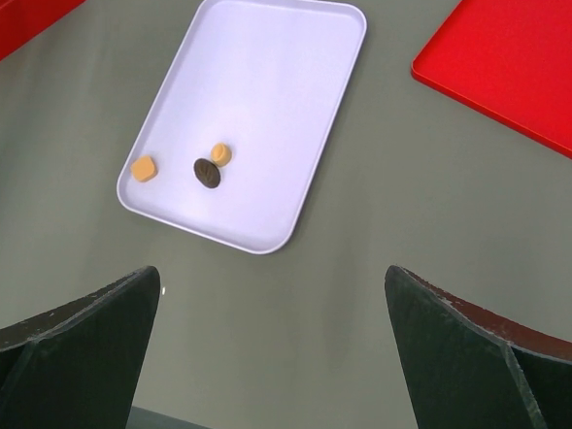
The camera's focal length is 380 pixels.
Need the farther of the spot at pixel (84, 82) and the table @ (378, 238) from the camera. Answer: spot at pixel (84, 82)
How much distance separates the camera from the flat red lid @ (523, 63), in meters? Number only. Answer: 0.390
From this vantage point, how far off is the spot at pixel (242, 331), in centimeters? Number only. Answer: 37.5
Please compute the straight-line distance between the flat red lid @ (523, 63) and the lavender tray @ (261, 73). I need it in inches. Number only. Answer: 11.0
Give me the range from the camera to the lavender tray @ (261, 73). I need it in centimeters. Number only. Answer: 45.3
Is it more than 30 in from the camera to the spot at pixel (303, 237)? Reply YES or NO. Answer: NO
